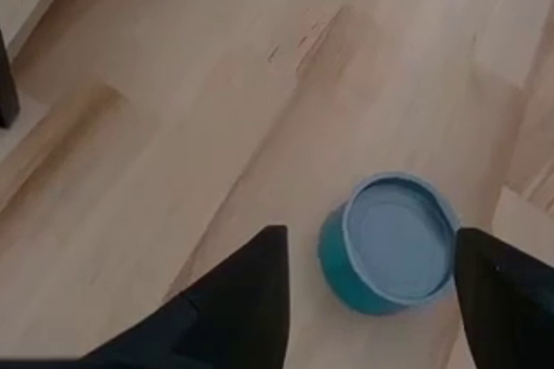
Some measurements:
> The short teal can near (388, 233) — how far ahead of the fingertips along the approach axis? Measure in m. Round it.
About 0.15 metres.
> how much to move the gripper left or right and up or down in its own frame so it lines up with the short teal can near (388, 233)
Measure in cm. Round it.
Shift 2 centimetres right and 7 centimetres down.
